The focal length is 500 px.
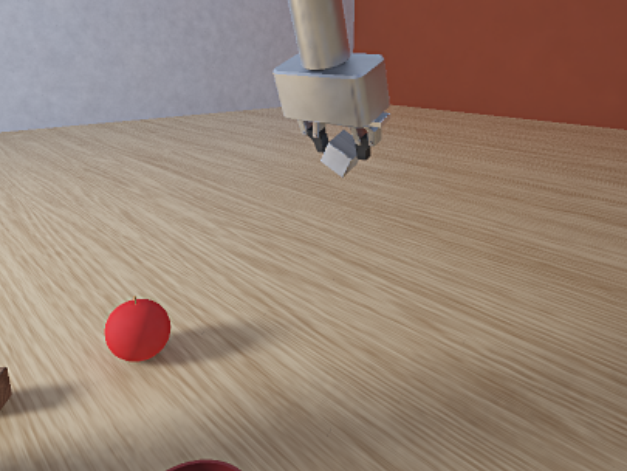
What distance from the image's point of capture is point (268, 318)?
2.500 feet

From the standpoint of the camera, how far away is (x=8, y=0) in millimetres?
2203

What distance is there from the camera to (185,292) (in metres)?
0.838

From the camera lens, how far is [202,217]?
119.3cm

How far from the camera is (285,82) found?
1.545ft

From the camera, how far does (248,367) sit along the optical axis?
64.9 cm

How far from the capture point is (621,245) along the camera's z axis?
1.048 meters
